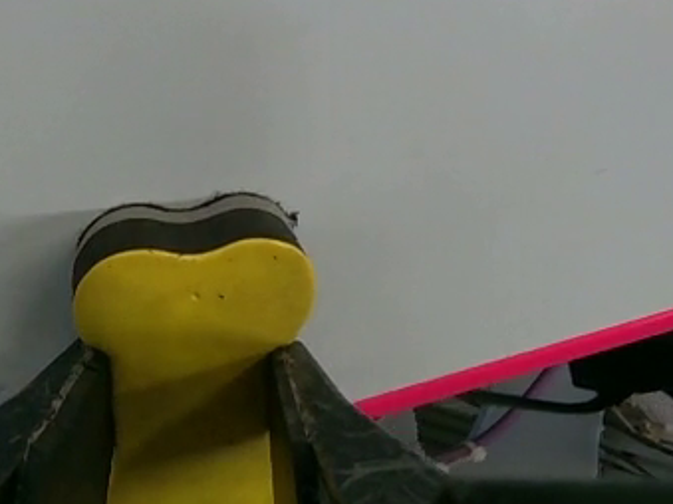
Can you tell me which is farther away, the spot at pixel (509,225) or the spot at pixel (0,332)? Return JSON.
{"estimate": "spot at pixel (509,225)"}

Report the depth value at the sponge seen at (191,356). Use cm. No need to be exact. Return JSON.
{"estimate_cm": 14}

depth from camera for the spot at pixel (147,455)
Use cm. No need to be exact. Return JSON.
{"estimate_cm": 14}

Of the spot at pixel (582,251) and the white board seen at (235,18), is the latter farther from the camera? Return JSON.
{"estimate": false}

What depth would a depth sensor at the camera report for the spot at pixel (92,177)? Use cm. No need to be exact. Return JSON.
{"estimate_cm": 13}

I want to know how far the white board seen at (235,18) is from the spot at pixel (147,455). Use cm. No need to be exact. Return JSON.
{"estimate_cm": 8}

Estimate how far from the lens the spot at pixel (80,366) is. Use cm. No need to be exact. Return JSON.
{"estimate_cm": 12}

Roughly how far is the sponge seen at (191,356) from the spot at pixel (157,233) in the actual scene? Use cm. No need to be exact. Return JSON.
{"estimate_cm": 2}

